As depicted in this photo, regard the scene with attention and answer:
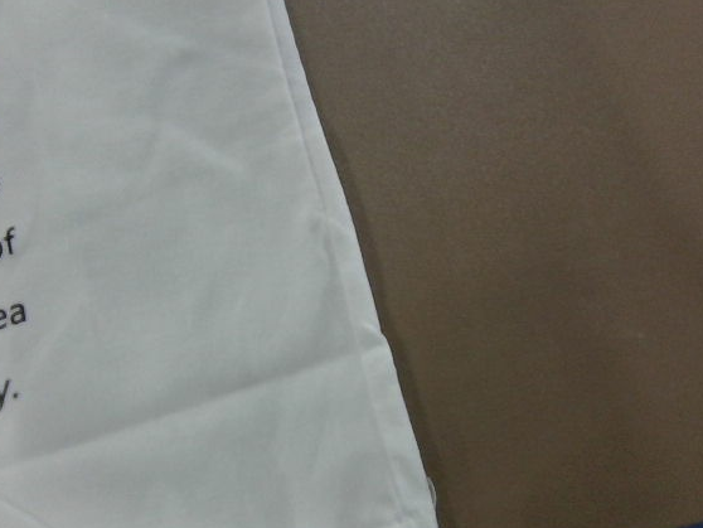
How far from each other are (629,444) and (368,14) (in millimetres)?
152

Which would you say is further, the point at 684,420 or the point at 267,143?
the point at 267,143

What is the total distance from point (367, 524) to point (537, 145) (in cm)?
12.1

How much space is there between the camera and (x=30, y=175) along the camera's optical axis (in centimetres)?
19.0

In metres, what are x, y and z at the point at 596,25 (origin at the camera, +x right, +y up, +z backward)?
(0.077, 0.075, -0.183)

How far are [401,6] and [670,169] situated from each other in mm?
98

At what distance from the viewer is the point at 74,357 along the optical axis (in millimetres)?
177

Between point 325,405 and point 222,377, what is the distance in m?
0.03

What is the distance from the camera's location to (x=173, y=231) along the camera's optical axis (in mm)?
182

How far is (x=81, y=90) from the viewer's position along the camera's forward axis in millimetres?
194

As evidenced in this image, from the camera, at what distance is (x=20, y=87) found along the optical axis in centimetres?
19.7

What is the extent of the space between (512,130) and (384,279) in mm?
60

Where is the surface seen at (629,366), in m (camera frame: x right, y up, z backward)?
(0.078, -0.028, -0.163)

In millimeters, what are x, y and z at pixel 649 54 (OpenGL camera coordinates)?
(92, 65, -179)

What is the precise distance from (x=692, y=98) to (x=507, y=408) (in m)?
0.11

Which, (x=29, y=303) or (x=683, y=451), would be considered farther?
(x=29, y=303)

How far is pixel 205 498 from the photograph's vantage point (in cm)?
16.5

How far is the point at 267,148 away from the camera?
184mm

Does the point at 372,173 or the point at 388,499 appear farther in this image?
the point at 372,173

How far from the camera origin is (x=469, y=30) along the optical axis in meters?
0.19

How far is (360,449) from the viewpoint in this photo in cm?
16.3
